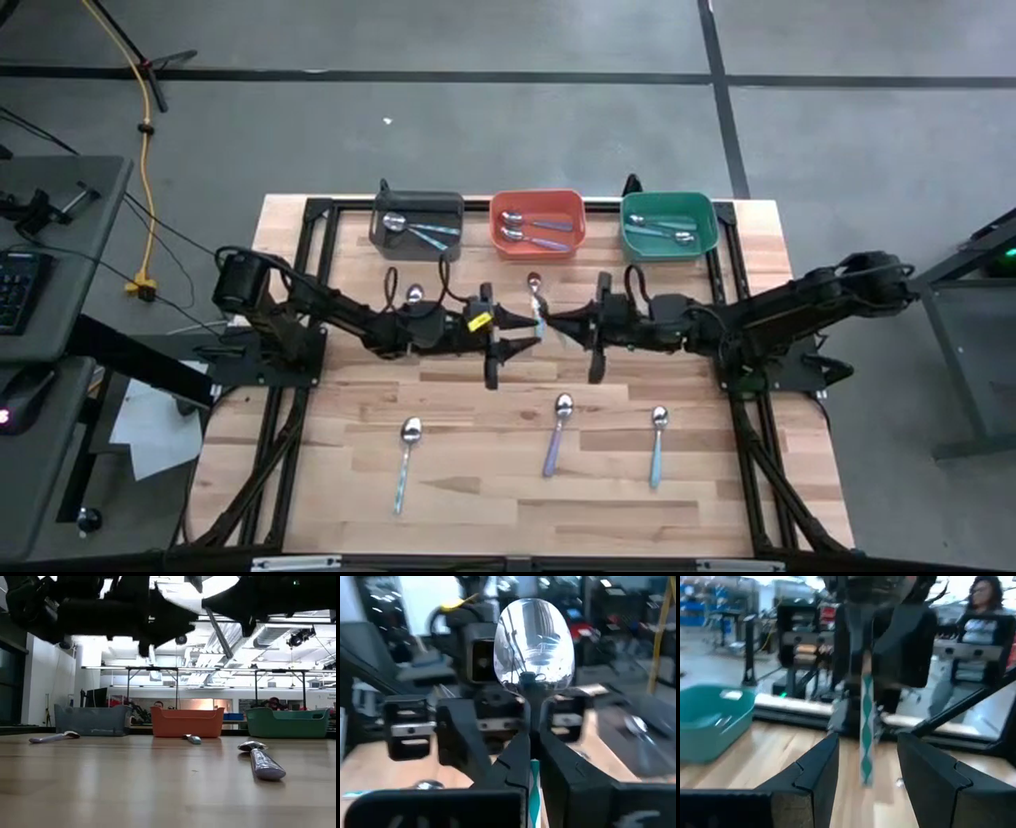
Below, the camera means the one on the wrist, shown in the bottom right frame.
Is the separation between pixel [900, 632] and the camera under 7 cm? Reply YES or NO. NO
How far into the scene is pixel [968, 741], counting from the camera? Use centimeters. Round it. 55 cm
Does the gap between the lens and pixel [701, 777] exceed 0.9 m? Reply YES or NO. NO
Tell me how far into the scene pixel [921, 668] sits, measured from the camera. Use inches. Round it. 6 in
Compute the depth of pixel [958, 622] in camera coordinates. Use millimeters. 172 mm
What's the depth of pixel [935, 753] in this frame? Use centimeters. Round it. 8 cm
